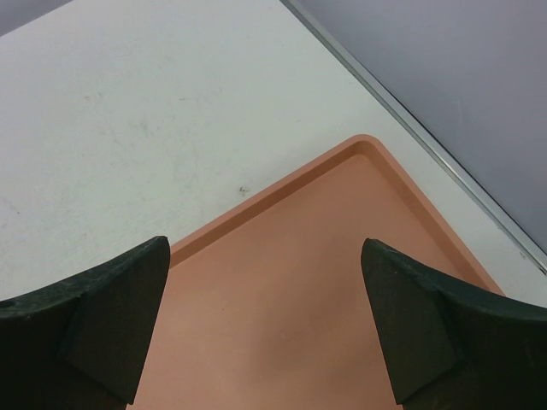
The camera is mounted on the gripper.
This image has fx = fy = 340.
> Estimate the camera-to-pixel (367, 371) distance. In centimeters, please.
26.9
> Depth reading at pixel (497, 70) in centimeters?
29.4
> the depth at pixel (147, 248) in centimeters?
12.7
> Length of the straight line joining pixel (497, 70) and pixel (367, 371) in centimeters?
28.2
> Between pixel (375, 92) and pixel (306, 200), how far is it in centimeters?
17.0
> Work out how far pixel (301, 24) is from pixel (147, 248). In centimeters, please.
39.0
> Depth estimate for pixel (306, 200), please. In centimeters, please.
32.1
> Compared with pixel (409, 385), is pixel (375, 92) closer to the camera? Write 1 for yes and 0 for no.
0
